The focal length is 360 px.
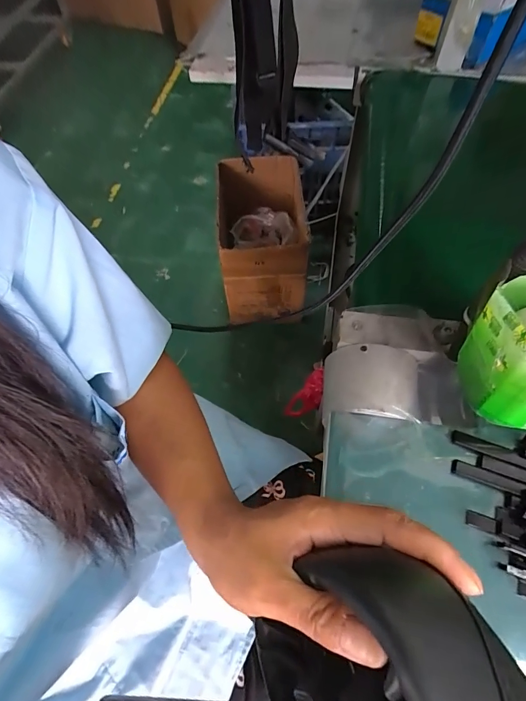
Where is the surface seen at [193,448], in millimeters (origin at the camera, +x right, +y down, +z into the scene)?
(-52, 73, 266)

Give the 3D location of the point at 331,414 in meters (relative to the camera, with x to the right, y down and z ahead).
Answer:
(0.062, 0.058, 0.323)

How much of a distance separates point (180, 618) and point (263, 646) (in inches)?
7.21

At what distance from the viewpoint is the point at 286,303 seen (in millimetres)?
1183

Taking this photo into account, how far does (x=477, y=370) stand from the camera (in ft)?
0.89

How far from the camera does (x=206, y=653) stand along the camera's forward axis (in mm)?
383

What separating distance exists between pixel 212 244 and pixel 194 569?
3.886 ft

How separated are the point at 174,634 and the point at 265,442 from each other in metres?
0.22

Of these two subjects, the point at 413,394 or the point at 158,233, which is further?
the point at 158,233

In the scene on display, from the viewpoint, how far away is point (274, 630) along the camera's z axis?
22.2 centimetres

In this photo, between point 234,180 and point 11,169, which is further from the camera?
point 234,180

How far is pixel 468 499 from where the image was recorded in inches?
11.14

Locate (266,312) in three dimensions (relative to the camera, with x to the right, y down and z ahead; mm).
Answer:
(13, -128, 1200)

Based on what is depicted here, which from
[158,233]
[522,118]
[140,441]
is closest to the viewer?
[140,441]

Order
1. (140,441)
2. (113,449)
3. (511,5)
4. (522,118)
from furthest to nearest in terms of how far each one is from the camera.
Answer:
1. (522,118)
2. (511,5)
3. (140,441)
4. (113,449)

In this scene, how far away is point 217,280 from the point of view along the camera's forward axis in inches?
53.28

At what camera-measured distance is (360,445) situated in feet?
1.00

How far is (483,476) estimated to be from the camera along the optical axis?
0.949 ft

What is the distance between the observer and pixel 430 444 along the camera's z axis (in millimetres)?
302

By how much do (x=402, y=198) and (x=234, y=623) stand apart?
99.9 cm

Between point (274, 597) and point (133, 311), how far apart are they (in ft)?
0.71

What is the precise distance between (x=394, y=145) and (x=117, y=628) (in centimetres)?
96.5

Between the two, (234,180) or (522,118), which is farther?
(234,180)
